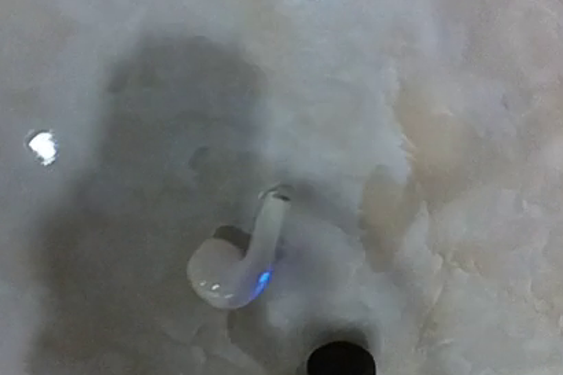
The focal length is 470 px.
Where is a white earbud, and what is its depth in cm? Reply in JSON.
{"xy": [230, 278], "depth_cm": 12.3}
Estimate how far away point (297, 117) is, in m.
0.110
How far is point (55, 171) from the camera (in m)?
0.114
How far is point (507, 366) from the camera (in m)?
0.137
